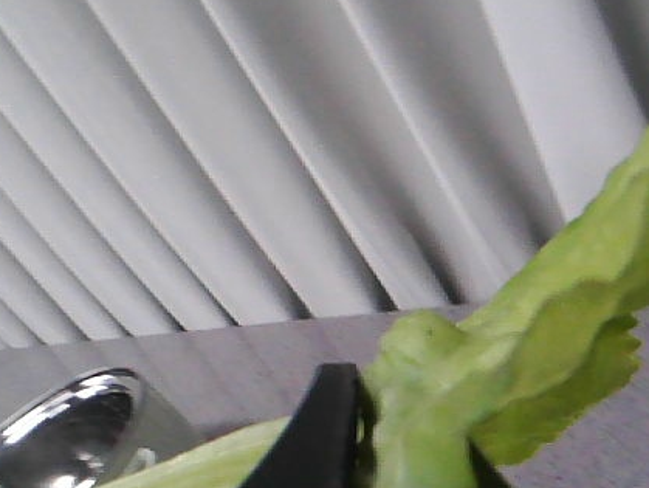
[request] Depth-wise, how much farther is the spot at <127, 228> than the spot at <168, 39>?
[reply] Roughly 25.9 cm farther from the camera.
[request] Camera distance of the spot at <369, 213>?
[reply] It's roughly 72.5 cm from the lens.
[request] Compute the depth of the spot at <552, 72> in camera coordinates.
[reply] Depth: 52.7 cm.
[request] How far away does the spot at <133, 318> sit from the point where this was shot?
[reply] 114.1 cm, roughly.
